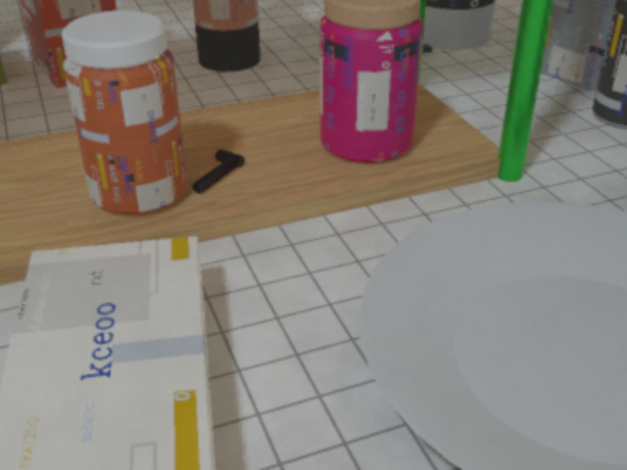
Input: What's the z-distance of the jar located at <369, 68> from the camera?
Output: 490mm
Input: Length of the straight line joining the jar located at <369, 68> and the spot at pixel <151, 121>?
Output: 144mm
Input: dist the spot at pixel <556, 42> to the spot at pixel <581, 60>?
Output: 29mm
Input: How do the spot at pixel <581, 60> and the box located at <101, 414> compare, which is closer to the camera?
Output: the box located at <101, 414>
